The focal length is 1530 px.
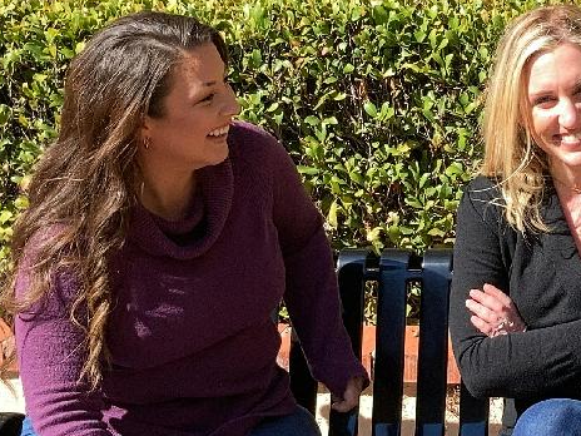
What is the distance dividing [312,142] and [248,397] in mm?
871

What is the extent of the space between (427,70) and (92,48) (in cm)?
99

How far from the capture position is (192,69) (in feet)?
9.36

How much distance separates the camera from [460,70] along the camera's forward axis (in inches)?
143

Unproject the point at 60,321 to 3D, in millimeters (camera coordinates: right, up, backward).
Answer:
(-404, -183, -2862)

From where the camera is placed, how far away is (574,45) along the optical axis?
2.92 meters

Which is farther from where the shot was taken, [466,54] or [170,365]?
[466,54]

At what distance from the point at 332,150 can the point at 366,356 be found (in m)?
0.53

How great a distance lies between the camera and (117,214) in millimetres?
2871

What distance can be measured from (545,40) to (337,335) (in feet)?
2.44

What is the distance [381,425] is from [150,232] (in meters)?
0.71

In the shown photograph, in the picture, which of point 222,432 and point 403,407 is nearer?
point 222,432

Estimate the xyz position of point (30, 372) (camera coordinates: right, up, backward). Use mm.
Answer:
(-458, -275, -2879)

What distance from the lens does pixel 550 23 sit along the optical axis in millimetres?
2975

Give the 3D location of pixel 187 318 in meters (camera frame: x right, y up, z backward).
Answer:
(-0.19, -0.19, -2.93)

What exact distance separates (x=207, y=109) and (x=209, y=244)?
0.26 metres

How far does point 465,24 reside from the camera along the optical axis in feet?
11.8

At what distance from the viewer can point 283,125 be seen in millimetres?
3769

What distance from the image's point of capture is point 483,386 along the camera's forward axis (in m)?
2.95

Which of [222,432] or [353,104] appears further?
[353,104]

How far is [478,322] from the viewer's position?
2991 millimetres
